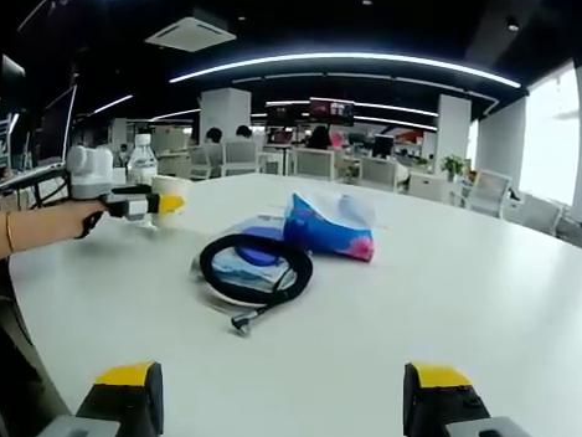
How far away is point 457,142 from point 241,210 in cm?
447.5

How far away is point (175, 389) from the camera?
13.9 centimetres

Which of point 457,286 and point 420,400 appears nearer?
point 420,400

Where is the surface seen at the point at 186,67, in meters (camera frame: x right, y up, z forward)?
(-1.751, 2.719, 3.797)

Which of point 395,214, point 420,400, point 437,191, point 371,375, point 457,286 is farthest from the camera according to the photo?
point 437,191

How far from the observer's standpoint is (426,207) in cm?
80.5

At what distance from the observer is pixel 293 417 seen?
0.420ft

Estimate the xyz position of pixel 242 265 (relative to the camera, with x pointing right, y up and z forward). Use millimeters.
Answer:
(-59, -57, 314)

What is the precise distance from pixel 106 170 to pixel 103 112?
5.79 metres

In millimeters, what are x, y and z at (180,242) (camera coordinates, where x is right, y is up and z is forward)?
(-181, -37, 402)

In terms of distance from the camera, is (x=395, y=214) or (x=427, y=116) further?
(x=427, y=116)

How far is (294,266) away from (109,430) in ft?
0.92

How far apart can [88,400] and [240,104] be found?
5.12 metres

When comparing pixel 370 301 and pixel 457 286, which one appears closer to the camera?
pixel 370 301

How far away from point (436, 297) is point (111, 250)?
0.49m

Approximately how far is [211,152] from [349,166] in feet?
5.79

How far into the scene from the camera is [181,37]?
8.616ft

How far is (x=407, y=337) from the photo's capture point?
0.21 meters

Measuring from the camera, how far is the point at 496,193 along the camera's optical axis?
1.75 meters

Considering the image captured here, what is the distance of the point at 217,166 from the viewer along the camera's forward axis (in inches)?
132.23

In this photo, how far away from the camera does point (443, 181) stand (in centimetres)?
230.4

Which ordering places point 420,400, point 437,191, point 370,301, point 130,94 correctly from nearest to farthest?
1. point 420,400
2. point 370,301
3. point 437,191
4. point 130,94

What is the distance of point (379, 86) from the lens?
4.52 meters
